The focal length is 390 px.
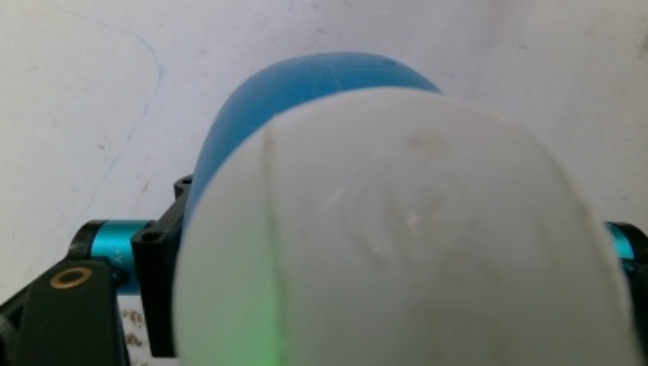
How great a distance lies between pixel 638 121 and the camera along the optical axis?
240 millimetres

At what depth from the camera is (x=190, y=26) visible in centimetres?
25.6

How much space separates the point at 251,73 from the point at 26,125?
0.464 ft

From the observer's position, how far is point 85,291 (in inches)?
2.76

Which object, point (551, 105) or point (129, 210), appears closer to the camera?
point (129, 210)

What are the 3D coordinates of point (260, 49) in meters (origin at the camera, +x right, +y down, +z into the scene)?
(-0.041, -0.085, 0.251)

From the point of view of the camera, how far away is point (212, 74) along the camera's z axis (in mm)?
246

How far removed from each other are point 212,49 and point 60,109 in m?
0.100

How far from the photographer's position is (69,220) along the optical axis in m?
0.218

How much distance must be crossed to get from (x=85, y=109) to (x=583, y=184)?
0.301m

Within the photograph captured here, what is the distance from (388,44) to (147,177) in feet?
0.560

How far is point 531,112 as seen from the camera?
0.241 meters

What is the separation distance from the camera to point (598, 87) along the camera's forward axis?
0.809 feet

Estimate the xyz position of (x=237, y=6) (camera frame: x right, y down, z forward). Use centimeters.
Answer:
(-5.8, -11.8, 26.1)

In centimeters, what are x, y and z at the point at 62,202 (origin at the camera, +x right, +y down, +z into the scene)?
(-15.1, 1.2, 22.1)

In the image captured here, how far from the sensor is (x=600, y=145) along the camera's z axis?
0.235 m

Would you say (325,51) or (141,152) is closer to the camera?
(141,152)

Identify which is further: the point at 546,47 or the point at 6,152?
the point at 546,47

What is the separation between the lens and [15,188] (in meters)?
0.223

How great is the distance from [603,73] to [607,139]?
4.6 centimetres

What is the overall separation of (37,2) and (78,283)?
0.277 m
